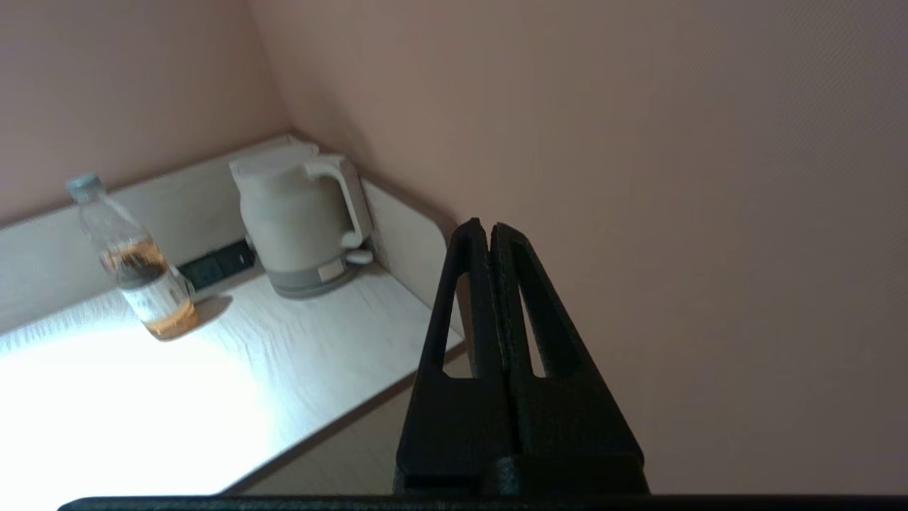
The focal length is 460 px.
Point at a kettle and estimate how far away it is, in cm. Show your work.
Position in the image: (307, 221)
Edge pixels: (284, 146), (327, 290)
Apparent span = √((327 - 284)² + (290 - 146)²) = 150 px
True span ≈ 20.6 cm
Depth = focal length · true span / apparent span = 460 · 20.6 / 150 = 63.2 cm
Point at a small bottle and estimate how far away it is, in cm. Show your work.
Position in the image: (133, 263)
Edge pixels: (76, 178), (182, 333)
Apparent span = √((182 - 76)² + (333 - 178)²) = 188 px
True span ≈ 22.9 cm
Depth = focal length · true span / apparent span = 460 · 22.9 / 188 = 56.0 cm
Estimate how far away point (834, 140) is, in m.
0.184
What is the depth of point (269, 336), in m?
0.597
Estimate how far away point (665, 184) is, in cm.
25.7
